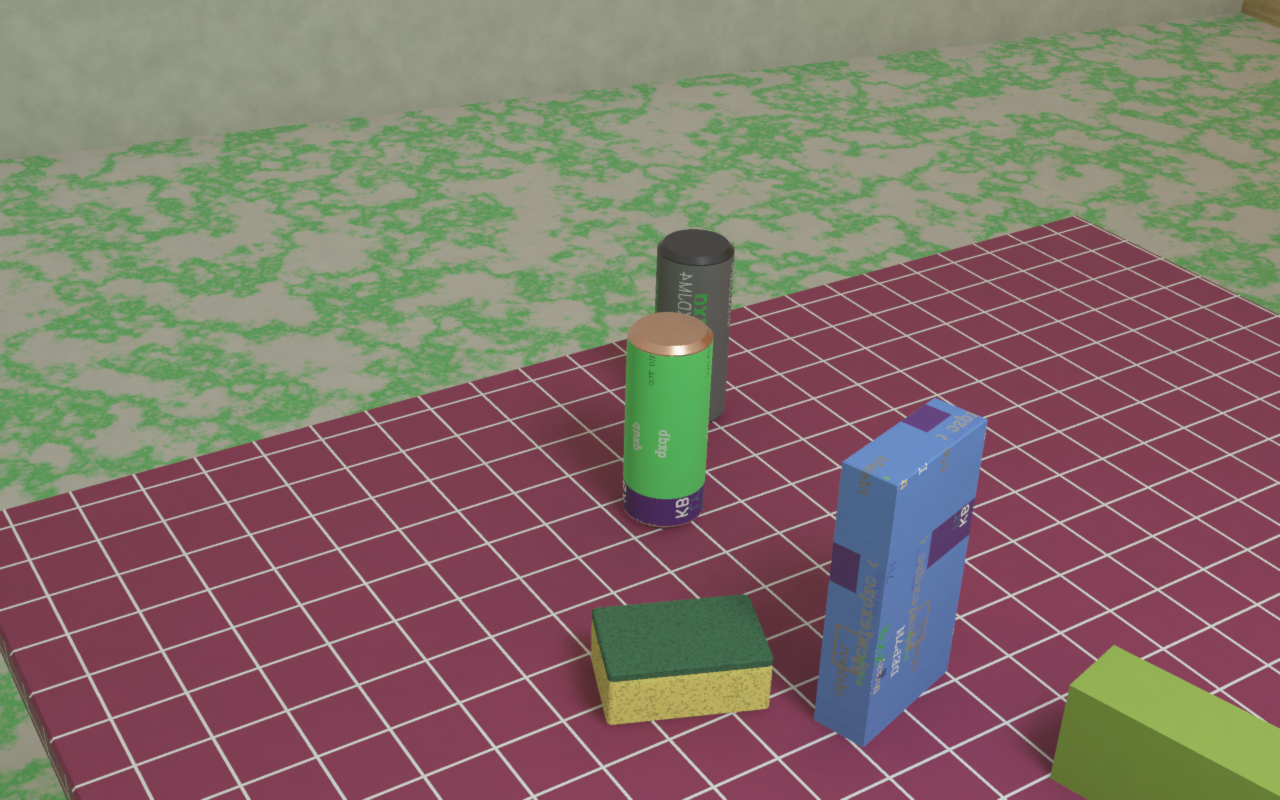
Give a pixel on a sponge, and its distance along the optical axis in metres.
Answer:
[680, 659], 0.864 metres

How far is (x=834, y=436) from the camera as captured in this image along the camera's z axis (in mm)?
1138

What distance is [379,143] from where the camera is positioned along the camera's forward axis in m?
3.29

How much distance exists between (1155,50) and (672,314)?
332.6cm

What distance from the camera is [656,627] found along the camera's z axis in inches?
34.94

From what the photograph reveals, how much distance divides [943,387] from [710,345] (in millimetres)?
291

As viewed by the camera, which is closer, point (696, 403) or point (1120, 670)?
point (1120, 670)

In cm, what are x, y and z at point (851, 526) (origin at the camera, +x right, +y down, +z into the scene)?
(10.6, 6.4, 80.6)

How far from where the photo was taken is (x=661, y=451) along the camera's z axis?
999 millimetres

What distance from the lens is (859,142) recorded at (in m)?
3.37

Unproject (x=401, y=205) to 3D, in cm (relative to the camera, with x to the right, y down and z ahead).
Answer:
(-45.0, -36.7, 302.4)

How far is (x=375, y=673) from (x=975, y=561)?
1.250 ft

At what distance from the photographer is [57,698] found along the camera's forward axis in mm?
878

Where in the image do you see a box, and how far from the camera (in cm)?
(897, 567), 81.1 cm

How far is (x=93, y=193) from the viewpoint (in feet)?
9.95

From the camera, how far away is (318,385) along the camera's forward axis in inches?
95.86

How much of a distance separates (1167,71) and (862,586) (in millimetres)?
3347

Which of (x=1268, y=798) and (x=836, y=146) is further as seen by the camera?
(x=836, y=146)

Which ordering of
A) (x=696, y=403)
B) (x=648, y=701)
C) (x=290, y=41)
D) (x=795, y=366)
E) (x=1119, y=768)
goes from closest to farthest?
(x=1119, y=768), (x=648, y=701), (x=696, y=403), (x=795, y=366), (x=290, y=41)
